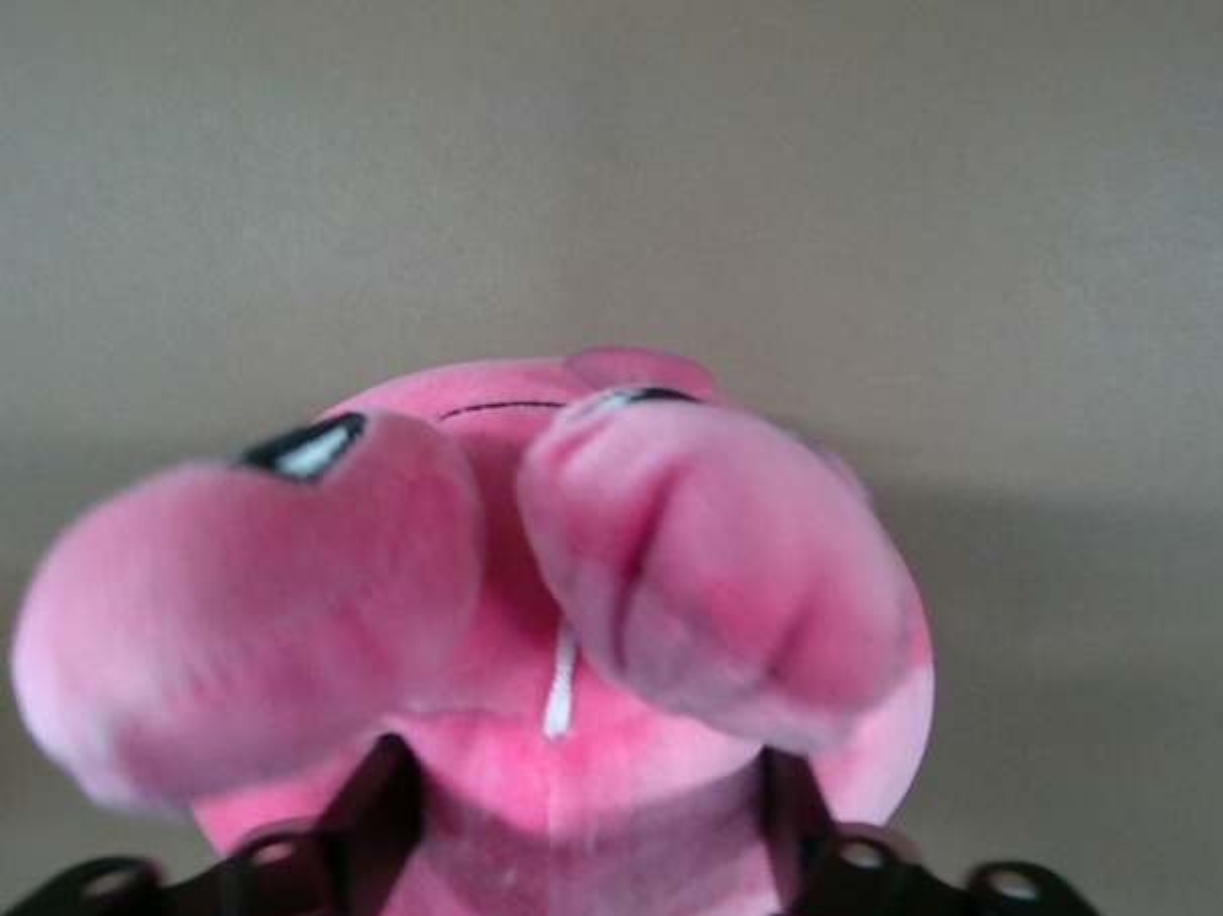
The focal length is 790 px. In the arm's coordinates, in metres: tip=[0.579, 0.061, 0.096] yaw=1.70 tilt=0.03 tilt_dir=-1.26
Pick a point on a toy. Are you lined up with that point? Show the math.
Toy: at (573, 575)
Where the gripper would land: (600, 773)
Error right in the image ≈ 0.001 m
Error up in the image ≈ 0.055 m
Image right, in the arm's axes = (cos(yaw), sin(yaw)) = (cos(1.70), sin(1.70)) = (-0.129, 0.992)
Image up, in the arm's axes = (-sin(yaw), cos(yaw)) = (-0.992, -0.129)
Move = error right × image right + error up × image up = 0.001 × (-0.129, 0.992) + 0.055 × (-0.992, -0.129) = (-0.055, -0.006) m
Target = tip + move = (0.579, 0.061) + (-0.055, -0.006) = (0.524, 0.055) m
Distance to move = √((-0.055)² + (-0.006)²) = 0.055 m
Lined up (within 0.02 m)? 0.055 ≥ 0.02, so no
